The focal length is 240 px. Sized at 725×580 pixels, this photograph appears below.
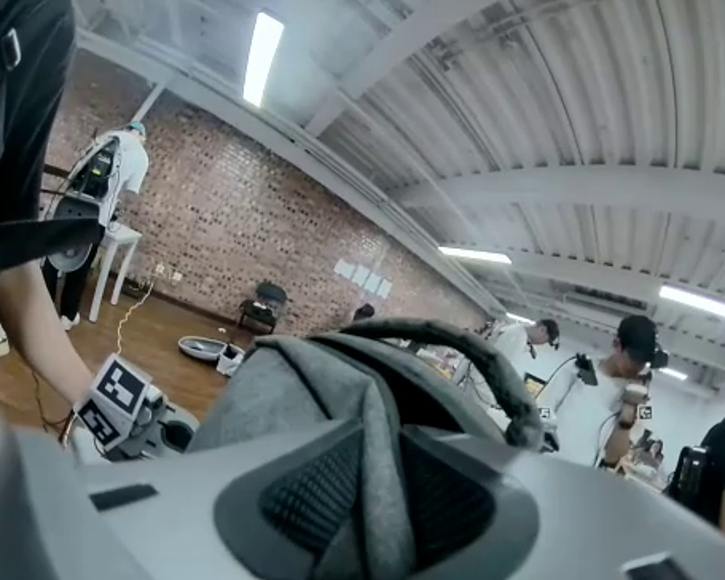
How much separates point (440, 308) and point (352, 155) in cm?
370.5

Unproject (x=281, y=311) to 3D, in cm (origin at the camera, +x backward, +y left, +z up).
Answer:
(-364.7, 125.9, -32.6)

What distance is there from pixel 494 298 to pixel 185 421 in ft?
17.456

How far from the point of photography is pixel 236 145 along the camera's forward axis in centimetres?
286.2

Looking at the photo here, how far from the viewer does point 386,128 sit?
96.74 inches

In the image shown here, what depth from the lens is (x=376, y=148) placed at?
9.656 ft

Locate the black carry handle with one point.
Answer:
(464, 357)

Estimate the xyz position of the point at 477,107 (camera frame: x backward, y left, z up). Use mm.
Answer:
(-1610, -920, 1536)

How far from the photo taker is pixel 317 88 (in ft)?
7.254

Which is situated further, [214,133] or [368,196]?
[368,196]

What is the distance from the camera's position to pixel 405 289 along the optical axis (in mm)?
4752

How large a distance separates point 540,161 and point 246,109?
3524 mm

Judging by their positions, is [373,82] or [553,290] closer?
[373,82]

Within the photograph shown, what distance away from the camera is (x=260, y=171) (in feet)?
10.183

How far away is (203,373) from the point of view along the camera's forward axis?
74.95 inches

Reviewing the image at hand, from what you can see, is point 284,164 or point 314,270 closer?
point 284,164

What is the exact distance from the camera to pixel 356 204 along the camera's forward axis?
12.177ft

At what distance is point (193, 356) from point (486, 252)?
139.67 inches
